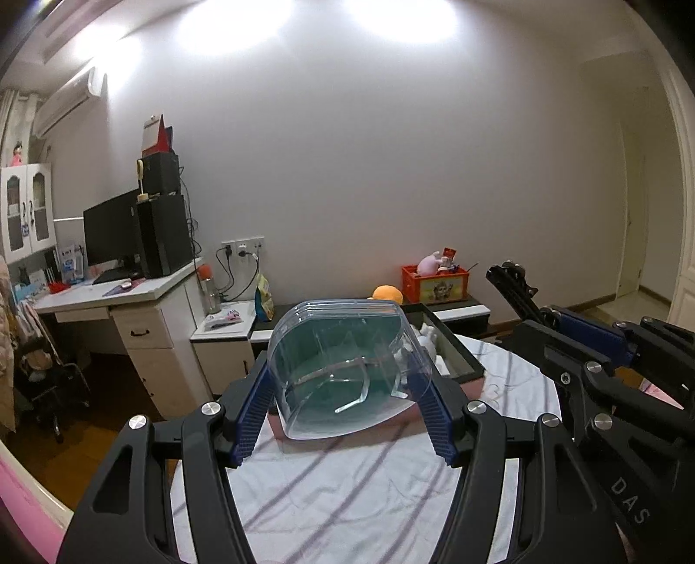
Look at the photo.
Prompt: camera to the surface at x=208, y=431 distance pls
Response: About 2.4 inches.

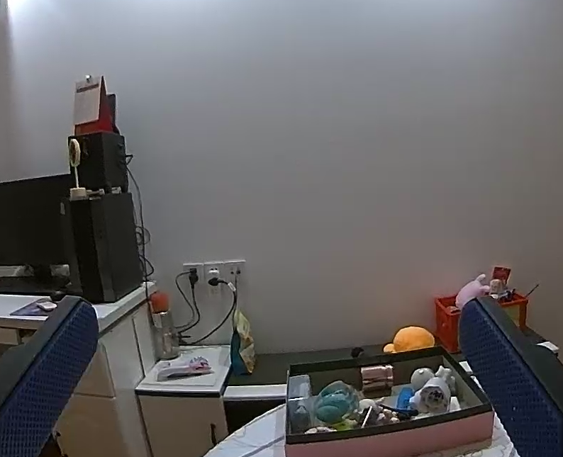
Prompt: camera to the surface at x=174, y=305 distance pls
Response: About 67.1 inches.

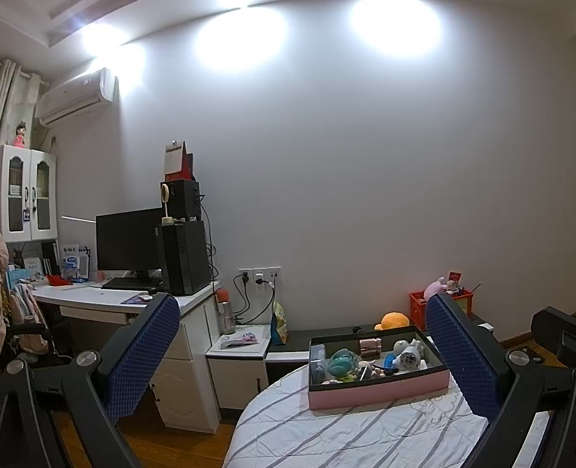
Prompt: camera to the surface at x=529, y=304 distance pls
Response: About 59.6 inches.

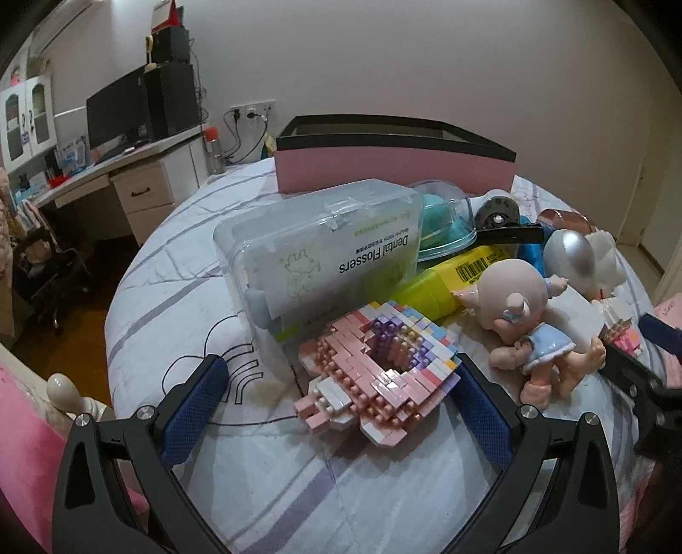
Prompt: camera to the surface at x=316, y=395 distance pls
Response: About 3.1 inches.

